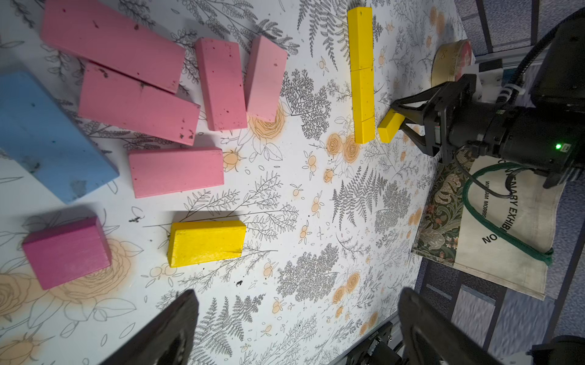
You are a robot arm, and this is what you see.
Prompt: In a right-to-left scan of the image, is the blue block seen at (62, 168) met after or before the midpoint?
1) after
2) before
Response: 1

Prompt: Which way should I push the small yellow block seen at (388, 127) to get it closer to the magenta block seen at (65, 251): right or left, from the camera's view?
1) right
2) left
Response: 2

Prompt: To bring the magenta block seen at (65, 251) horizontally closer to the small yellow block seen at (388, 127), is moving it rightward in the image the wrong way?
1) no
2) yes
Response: 1

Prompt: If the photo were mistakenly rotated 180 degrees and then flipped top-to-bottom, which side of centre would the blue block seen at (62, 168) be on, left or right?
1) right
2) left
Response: 1

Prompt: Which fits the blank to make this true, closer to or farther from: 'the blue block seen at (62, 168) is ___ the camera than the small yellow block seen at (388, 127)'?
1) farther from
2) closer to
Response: 2

